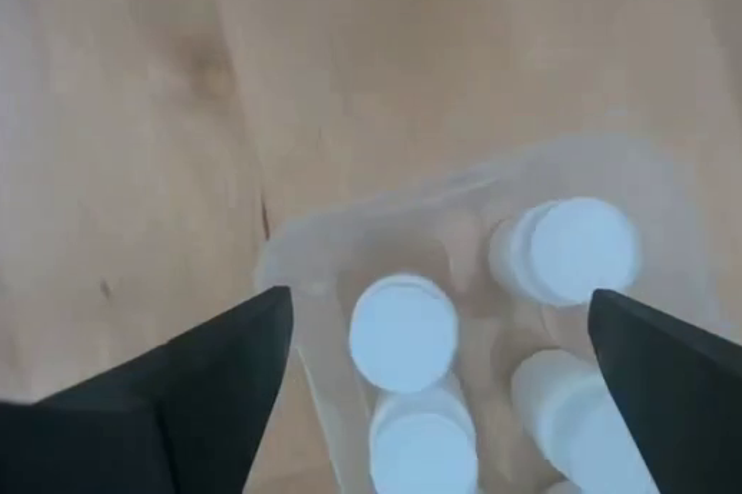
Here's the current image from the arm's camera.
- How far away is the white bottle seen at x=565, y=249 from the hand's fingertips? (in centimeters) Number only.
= 6.5
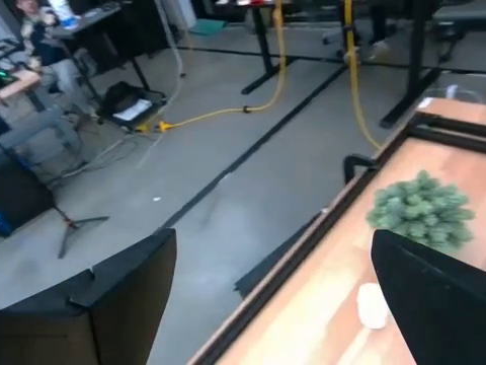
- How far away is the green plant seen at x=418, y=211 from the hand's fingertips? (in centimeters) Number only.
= 44.7
